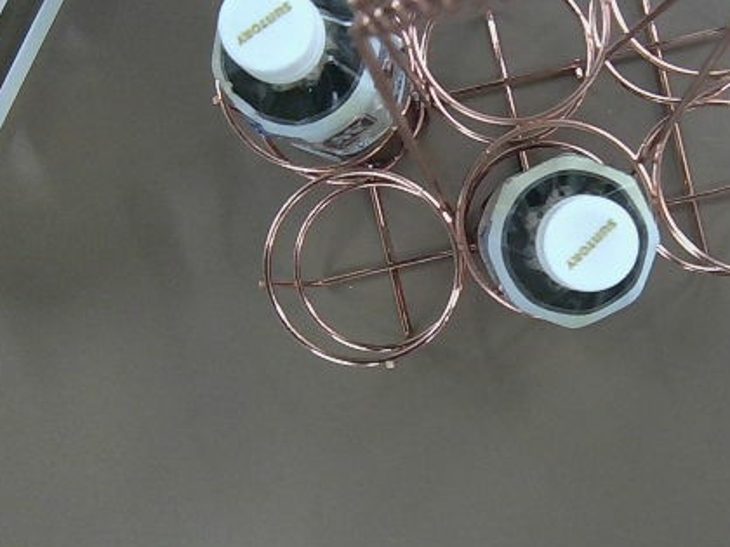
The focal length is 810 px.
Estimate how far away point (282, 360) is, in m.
0.494
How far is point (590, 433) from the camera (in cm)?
48.8
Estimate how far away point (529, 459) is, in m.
0.490
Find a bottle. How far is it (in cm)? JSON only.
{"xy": [569, 233], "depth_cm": 29.6}
